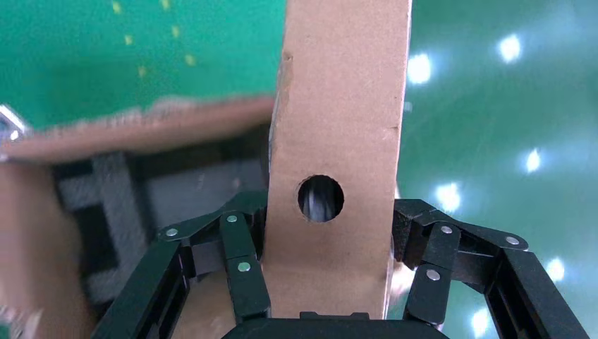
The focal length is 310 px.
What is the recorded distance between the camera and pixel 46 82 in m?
0.447

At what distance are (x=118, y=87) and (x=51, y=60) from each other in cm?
9.4

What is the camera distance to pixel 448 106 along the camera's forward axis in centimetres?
60.3

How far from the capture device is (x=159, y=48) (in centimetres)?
49.3

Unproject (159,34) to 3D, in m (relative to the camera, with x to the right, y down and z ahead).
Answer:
(-0.228, -0.224, 0.494)

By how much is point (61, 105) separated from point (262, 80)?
0.309 m

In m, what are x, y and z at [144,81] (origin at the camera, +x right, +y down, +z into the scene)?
(-0.249, -0.145, 0.486)

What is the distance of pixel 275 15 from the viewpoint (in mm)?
553

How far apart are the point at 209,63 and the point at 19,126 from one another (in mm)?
284

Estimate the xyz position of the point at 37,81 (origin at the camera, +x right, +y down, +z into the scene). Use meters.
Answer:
(-0.384, -0.133, 0.443)

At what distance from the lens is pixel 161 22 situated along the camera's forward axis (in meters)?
0.495

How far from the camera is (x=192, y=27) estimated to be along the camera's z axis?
0.509m

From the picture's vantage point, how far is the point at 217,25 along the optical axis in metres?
0.522

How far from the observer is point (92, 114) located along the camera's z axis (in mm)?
464

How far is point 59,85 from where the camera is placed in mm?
452

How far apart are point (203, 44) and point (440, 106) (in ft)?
1.485
